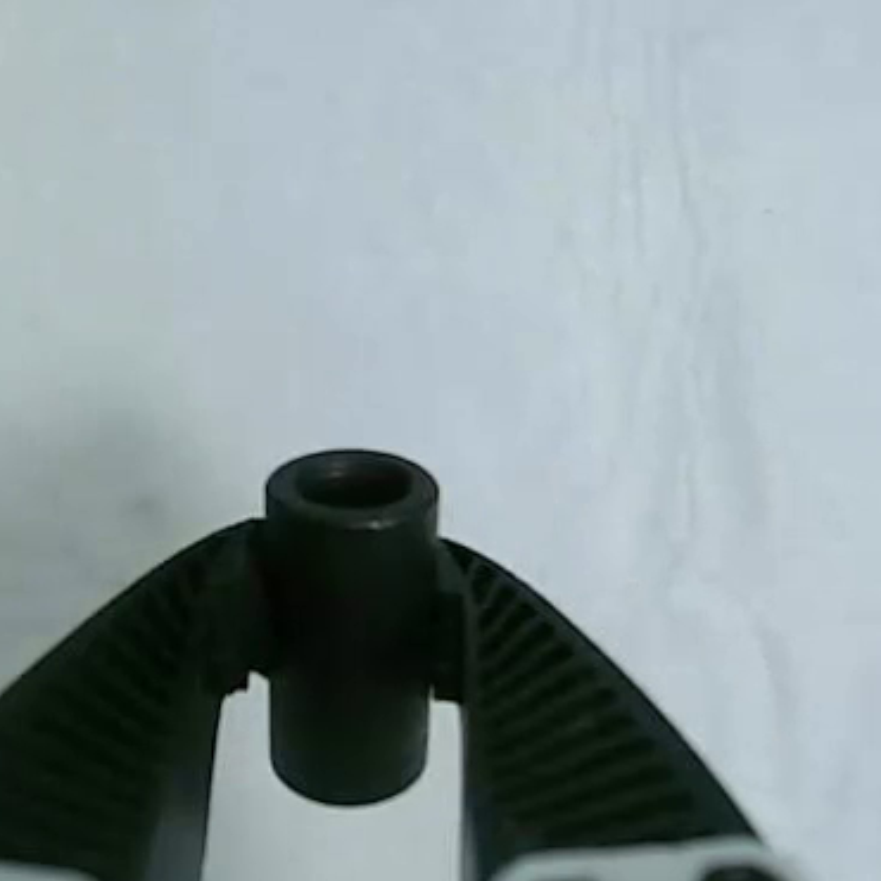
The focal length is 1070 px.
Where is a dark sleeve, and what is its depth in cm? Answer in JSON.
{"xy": [355, 635], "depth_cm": 12.3}
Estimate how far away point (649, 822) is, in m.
0.084
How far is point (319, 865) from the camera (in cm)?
16.8
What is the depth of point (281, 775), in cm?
13.6
